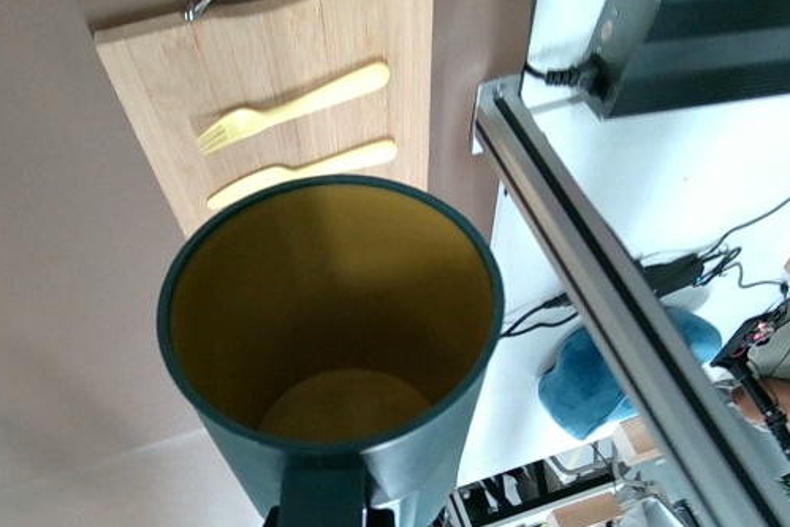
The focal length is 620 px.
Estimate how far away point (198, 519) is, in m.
1.228
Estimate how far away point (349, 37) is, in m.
0.450
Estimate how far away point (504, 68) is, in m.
0.533
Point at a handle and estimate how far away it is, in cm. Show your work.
Position in the image: (368, 78)
Edges: (270, 115), (389, 71)
Apparent span = √((389 - 270)² + (115 - 71)²) = 127 px
Actual span ≈ 9.9 cm
Depth = focal length × actual span / apparent span = 620 × 9.9 / 127 = 48.3 cm
